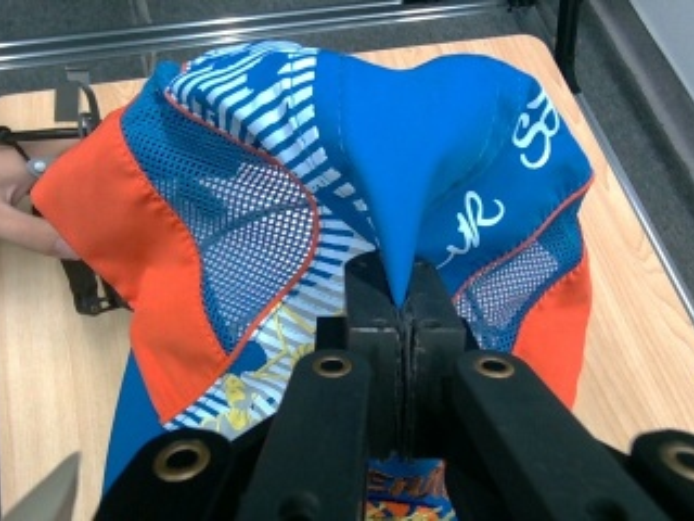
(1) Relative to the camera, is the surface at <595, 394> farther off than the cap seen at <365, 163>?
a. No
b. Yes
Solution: b
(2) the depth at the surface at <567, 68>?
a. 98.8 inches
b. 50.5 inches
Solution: b
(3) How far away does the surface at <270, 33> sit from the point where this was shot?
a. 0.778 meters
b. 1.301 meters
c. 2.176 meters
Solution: b
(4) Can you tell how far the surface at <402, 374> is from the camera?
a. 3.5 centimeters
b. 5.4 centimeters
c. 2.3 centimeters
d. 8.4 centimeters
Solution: d
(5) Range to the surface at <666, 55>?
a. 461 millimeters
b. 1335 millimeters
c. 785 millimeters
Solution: b
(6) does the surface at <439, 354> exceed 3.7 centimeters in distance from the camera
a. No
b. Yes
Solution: b
